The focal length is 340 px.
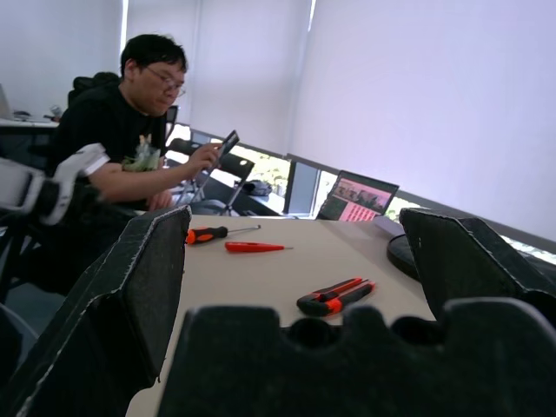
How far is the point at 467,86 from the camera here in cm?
94.7

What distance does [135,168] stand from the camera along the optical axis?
97.3 centimetres

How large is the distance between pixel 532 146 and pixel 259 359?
1006 millimetres

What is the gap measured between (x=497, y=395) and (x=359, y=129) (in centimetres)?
131.3

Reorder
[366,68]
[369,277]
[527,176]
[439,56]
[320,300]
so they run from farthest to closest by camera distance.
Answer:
1. [366,68]
2. [439,56]
3. [527,176]
4. [369,277]
5. [320,300]

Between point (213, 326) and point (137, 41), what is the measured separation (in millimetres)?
1066

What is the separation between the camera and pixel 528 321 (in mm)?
48

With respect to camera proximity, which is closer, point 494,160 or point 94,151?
point 94,151

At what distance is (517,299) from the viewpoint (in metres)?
0.058

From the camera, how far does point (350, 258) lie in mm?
580

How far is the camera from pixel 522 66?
83.6 cm

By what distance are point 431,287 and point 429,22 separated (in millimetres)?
1161

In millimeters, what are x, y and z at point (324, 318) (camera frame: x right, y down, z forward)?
(54, 129, 390)

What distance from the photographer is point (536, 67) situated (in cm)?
81.4

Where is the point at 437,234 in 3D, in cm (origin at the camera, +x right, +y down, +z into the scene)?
(3.9, 0.7, 8.4)

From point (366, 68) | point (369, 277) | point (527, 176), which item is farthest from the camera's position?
point (366, 68)

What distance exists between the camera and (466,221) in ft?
0.246

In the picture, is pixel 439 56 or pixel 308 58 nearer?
pixel 439 56

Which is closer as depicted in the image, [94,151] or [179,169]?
[94,151]

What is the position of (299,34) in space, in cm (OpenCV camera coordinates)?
(9.9, -75.0, 151.1)

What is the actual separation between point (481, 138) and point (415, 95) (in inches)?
10.11

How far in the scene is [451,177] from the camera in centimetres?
98.5

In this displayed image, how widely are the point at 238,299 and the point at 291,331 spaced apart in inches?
14.43
